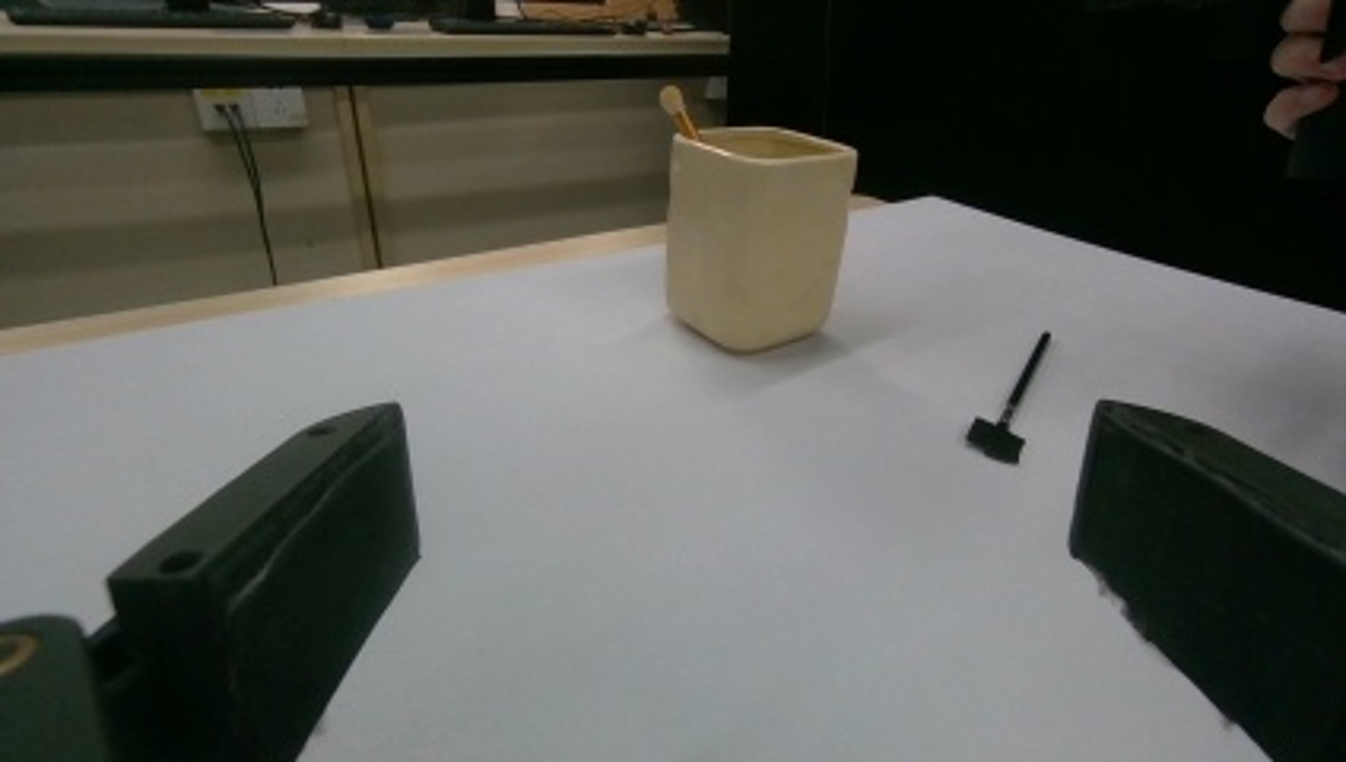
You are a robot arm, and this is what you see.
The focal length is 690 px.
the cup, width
0.100 m.
